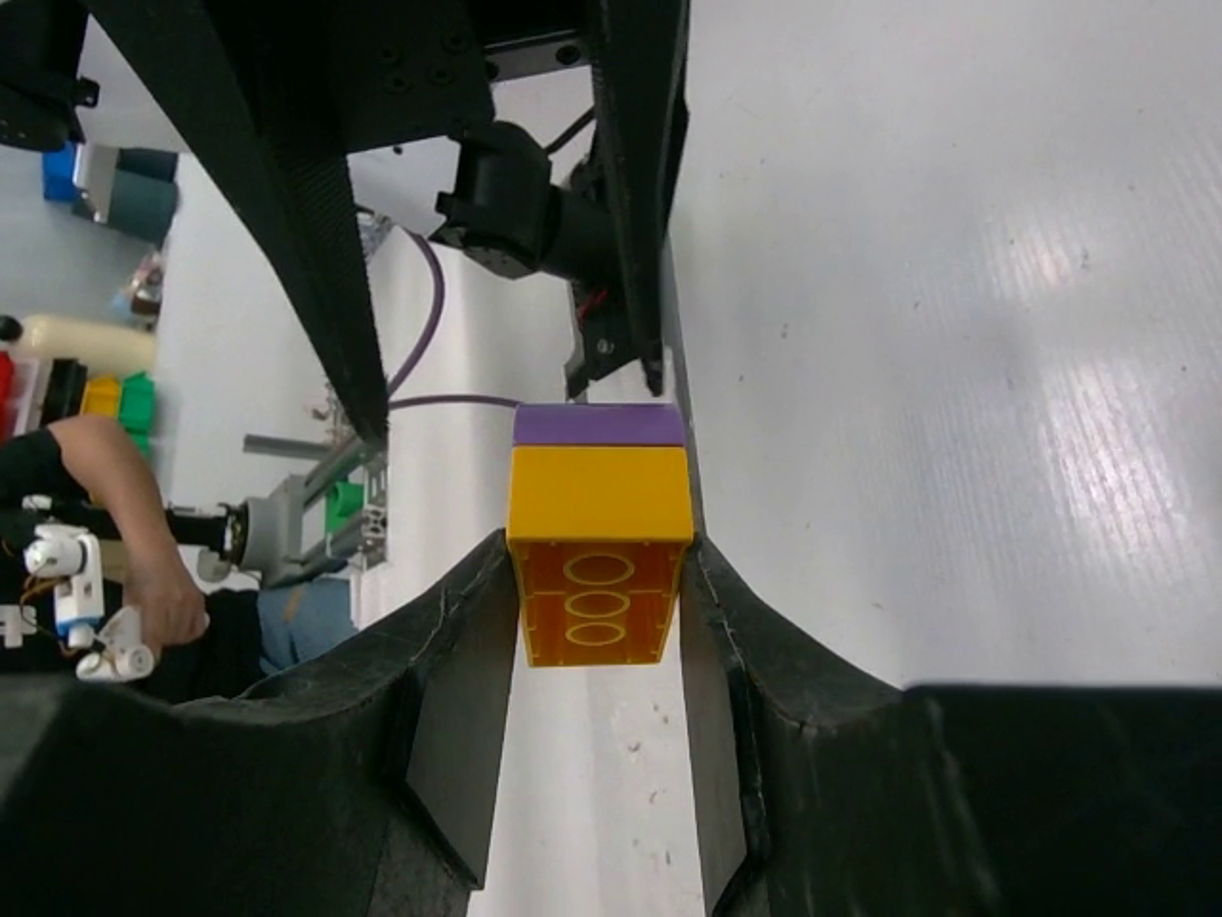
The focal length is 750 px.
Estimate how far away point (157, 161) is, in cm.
236.7
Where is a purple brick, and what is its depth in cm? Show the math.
Position in the image: (541, 425)
Edge pixels: (514, 425), (682, 425)
Size in the image = 682 - 514 = 168 px
Actual size ≈ 3.1 cm
Depth = focal length · actual size / size in the image = 750 · 3.1 / 168 = 13.8 cm
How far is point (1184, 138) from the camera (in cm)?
28.6
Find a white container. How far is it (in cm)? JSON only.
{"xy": [117, 352], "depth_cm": 209.3}
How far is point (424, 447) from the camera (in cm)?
83.6
